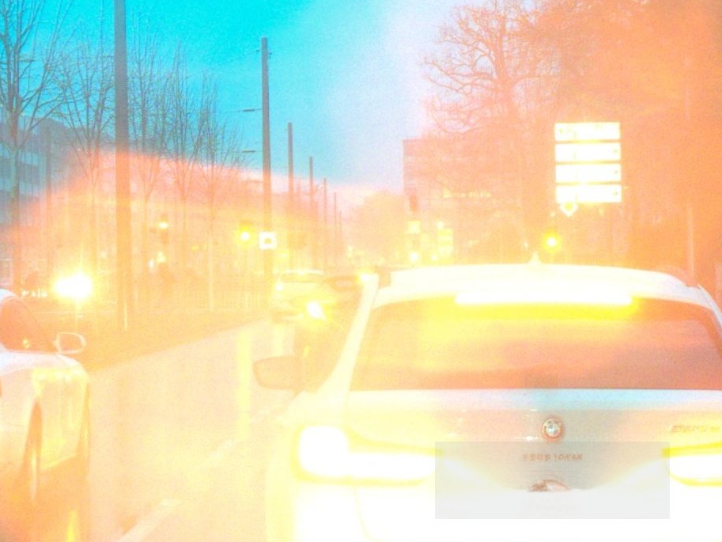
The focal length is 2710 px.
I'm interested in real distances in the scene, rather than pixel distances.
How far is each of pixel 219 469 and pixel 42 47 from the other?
34.4 m

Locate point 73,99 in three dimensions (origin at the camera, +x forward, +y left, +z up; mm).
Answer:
(42191, 4456, 2643)

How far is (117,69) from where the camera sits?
52.3 metres

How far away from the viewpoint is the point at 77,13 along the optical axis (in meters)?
42.4

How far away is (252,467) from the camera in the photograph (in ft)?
26.8

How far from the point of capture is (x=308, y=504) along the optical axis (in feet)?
27.2

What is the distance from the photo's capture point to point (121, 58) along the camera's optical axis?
171 ft

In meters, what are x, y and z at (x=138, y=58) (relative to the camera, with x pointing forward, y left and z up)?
(52.14, 4.27, 4.06)

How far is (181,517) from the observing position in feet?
26.9

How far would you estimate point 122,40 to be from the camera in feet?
171

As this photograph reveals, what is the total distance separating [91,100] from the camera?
4219 centimetres

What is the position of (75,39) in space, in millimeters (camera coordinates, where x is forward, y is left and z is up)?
(42298, 4435, 3583)

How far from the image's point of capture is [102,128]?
2043 inches
